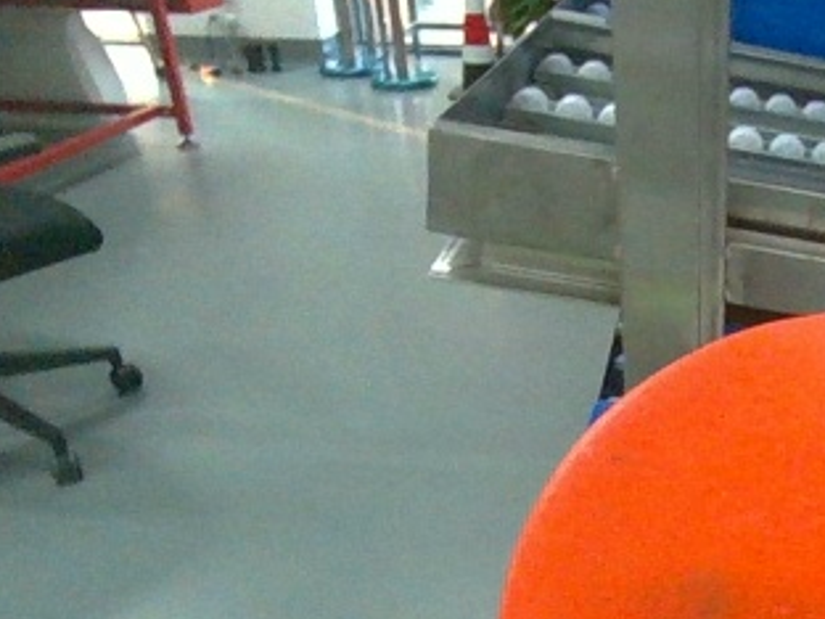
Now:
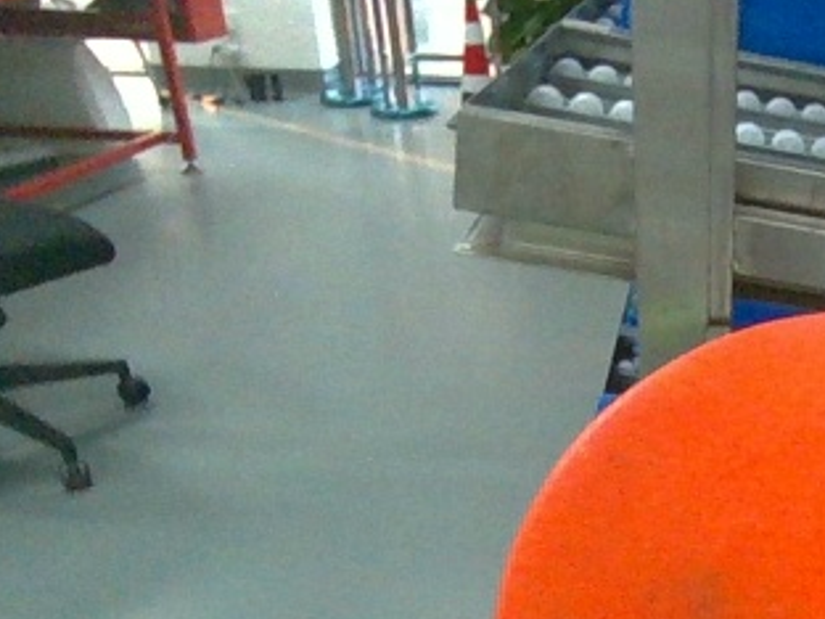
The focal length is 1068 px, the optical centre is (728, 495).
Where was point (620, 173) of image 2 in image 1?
[604, 193]
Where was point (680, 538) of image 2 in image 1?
moved
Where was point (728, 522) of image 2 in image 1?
moved
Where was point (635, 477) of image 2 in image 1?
moved
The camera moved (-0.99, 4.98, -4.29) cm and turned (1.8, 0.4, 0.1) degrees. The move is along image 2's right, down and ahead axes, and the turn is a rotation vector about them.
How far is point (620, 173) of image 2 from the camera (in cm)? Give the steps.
Same point in image 1: (604, 193)
Lens distortion: small
Corrected for the turn = (604, 193) rotated by (-1.8, -0.4, -0.1) degrees = (597, 229)
Disparity in y = 229 − 173 = 56 px
Pixels from centre = 229 − 495 = -266 px
Depth = (focal length × move down − pixels from centre × move ahead) ÷ disparity = (1068 × 4.98 − (-266) × (-4.29)) ÷ 56 = (5318.64 − 1141.14) ÷ 56 = 4177.5 ÷ 56 = 74.6 cm
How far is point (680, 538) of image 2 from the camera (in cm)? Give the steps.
Same point in image 1: it moved, so can't triangulate
Estimated depth ≈ 6.3 cm
